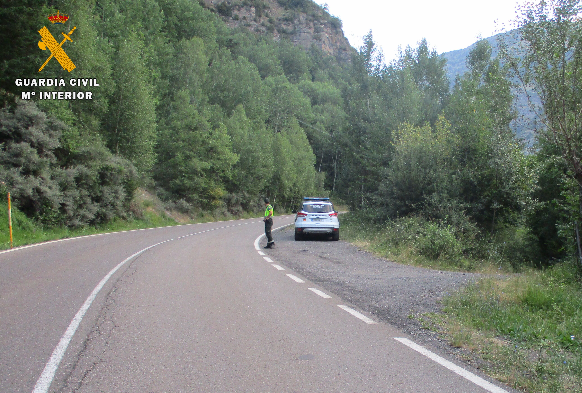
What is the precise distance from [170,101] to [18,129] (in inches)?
1101

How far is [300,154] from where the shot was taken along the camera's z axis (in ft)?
210

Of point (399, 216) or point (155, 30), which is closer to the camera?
point (399, 216)

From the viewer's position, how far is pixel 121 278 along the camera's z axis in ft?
29.4

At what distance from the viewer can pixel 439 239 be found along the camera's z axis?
1455cm

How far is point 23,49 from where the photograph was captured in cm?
2239

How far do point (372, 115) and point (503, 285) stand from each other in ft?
91.3

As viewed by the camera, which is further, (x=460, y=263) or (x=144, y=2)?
(x=144, y=2)

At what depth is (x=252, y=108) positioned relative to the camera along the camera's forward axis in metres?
57.9

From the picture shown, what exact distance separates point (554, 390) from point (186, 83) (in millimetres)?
48088

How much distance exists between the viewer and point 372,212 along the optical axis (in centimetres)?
2334

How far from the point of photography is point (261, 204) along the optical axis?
55.8 meters

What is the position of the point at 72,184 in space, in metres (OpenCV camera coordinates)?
(-11.21, -0.62, 21.77)

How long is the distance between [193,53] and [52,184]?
31.3m

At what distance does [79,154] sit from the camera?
76.8ft

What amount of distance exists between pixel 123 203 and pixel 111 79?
8.30 meters

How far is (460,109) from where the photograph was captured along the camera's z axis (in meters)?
33.0

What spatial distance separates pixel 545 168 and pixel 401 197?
625 centimetres

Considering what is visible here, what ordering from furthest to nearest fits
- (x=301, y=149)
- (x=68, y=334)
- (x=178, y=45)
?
(x=301, y=149) > (x=178, y=45) > (x=68, y=334)

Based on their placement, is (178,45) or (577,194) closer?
(577,194)

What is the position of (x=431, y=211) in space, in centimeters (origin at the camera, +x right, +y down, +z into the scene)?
(633, 68, 1909)

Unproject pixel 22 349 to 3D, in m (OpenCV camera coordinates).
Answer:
(-2.93, 1.67, 4.62)

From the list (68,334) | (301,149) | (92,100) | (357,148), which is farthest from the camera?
(301,149)
